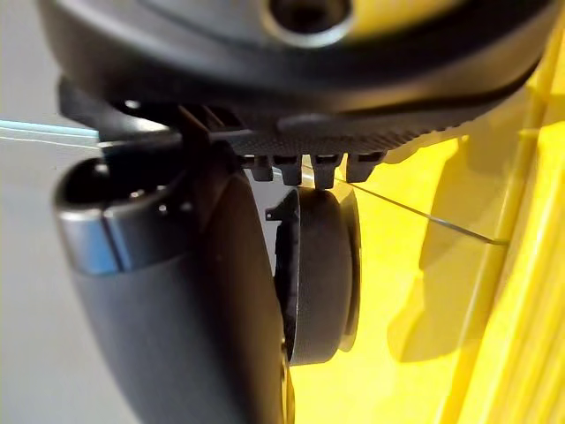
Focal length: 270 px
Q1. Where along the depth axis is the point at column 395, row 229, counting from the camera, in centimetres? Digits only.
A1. 16.2

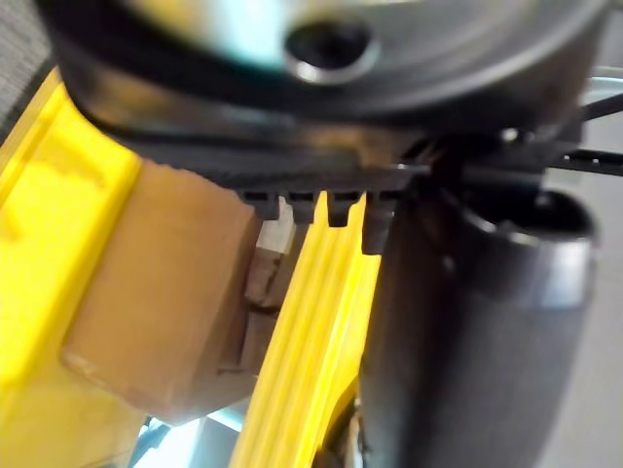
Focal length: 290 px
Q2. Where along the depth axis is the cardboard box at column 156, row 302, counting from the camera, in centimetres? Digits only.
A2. 52.2

